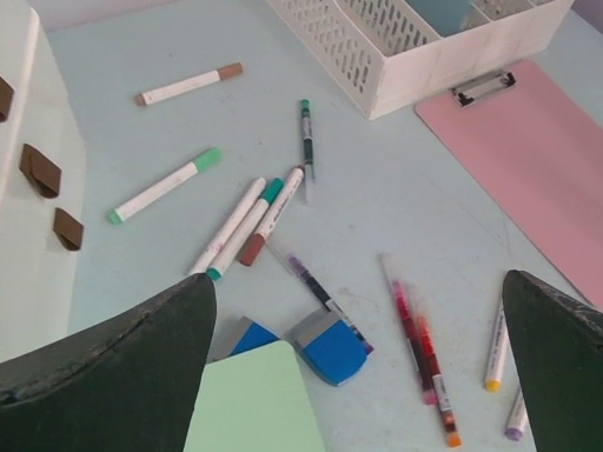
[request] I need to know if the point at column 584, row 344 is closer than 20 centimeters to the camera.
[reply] yes
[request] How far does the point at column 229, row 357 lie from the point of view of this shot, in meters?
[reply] The depth is 0.404 meters.
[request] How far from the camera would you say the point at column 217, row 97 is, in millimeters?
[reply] The point at column 217, row 97 sits about 573 millimeters away.
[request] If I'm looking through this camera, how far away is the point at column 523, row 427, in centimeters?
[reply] It's 40.5 centimeters away.
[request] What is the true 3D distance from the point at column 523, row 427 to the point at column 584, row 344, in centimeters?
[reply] Around 37.3 centimeters.
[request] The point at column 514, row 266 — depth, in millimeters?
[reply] Looks like 496 millimeters.
